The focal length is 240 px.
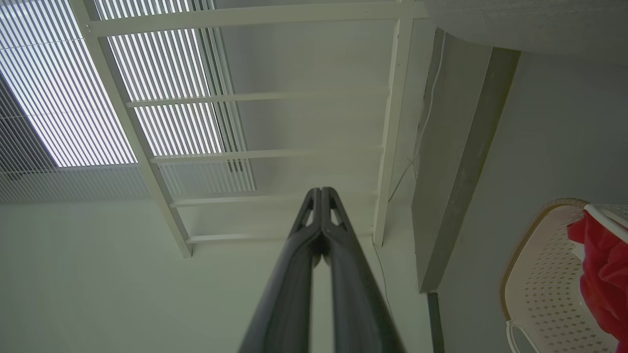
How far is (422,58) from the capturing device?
854 millimetres

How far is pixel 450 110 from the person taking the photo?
2.367 ft

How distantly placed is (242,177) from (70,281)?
36.60 inches

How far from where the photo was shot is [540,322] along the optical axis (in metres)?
0.409

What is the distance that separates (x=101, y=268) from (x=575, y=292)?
1563mm

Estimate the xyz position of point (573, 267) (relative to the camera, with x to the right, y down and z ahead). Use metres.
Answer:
(0.457, 0.164, 0.402)

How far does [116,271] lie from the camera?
1.026 meters

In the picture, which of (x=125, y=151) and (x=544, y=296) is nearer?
(x=544, y=296)

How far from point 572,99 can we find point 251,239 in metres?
1.040

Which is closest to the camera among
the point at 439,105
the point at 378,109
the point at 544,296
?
the point at 544,296

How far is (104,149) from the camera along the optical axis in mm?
1021

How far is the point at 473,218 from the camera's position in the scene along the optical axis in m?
0.742

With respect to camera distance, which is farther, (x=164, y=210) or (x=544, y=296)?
(x=164, y=210)

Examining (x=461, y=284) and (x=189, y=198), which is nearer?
(x=461, y=284)

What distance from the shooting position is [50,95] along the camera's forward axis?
88.4 centimetres

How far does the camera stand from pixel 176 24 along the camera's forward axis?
621 millimetres

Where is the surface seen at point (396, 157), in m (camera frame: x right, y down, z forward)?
(0.349, -0.076, 1.022)

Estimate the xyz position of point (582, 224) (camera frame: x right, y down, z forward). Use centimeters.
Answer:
(39.6, 7.3, 33.8)

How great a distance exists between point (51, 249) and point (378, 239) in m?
1.505

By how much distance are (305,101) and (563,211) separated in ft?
2.629

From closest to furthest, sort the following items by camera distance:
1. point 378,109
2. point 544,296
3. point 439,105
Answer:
point 544,296 → point 439,105 → point 378,109

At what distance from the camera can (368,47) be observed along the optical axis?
0.853 metres

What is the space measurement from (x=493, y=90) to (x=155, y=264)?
1351 millimetres
